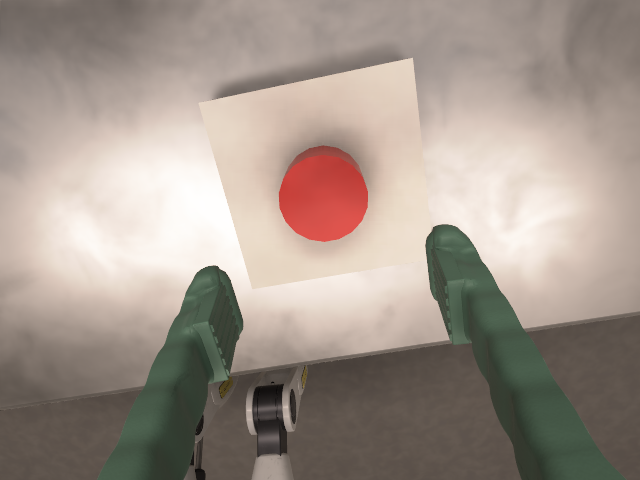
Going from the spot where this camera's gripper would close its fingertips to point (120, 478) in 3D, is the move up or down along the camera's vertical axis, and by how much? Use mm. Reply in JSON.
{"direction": "down", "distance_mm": 33}

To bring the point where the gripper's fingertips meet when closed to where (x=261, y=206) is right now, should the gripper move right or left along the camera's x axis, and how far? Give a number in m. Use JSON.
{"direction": "left", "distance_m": 0.040}

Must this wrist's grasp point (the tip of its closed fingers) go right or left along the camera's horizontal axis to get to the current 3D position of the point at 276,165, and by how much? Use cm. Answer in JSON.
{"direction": "left", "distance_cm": 3.0}

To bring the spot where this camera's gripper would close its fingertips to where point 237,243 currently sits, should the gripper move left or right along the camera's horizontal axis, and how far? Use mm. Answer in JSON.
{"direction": "left", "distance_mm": 62}

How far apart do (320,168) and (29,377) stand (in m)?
0.305

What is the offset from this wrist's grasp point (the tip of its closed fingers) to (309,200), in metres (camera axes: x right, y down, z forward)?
(-0.010, -0.039, 0.048)

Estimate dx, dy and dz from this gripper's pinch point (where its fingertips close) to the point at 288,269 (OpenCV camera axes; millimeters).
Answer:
(-25, 1, 96)

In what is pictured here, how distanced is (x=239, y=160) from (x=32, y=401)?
28.4cm

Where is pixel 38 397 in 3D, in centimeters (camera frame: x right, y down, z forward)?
(-23.4, 13.1, 34.8)

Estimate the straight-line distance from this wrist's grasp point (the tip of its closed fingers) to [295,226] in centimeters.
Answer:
6.2

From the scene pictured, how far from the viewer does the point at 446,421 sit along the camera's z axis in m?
1.514

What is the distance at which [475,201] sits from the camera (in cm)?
27.9

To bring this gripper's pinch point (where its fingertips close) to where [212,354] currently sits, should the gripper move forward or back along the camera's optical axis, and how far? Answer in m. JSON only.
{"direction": "back", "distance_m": 0.031}

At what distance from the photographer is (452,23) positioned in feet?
0.787

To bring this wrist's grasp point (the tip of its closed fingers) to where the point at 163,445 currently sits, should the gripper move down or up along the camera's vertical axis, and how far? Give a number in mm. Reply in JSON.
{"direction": "down", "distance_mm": 33}

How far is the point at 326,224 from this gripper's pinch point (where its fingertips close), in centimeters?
5.9

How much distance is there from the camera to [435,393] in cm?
146.8

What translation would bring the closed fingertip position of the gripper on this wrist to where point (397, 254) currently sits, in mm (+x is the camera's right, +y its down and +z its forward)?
(45, -9, 91)

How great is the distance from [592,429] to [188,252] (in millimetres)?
1763

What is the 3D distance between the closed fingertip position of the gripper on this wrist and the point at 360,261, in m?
0.096
